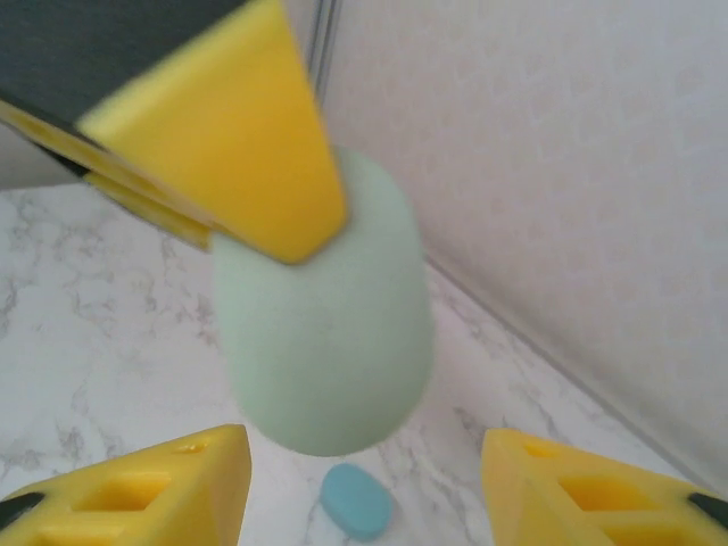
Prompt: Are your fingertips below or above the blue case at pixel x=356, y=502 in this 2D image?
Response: above

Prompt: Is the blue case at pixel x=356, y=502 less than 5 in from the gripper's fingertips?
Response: nope

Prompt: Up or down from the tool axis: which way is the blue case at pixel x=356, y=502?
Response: down

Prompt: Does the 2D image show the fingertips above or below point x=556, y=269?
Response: below

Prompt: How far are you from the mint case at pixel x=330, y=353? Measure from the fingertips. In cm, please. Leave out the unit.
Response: 2.8

